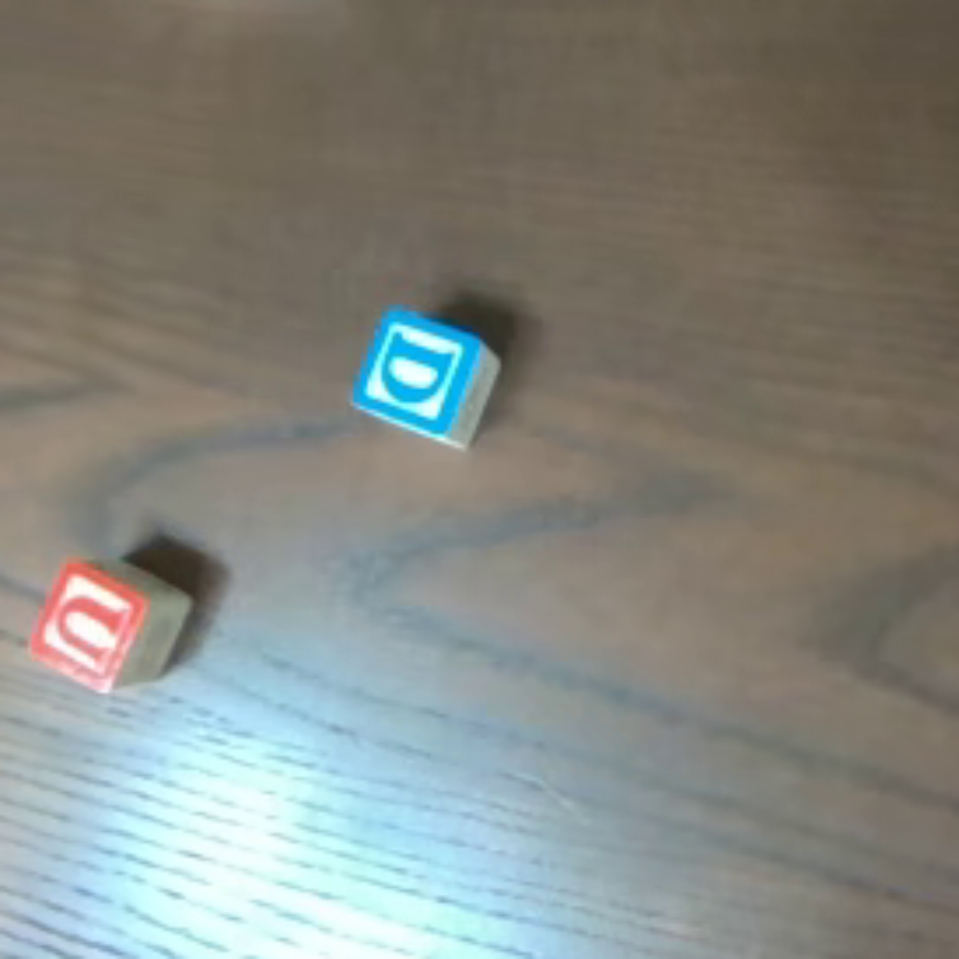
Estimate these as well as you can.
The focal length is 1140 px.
What would you say the width of the block @ <425, 376> is? -> approx. 1.4 inches
distance from camera to the block @ <425, 376>? -> approx. 12.4 inches
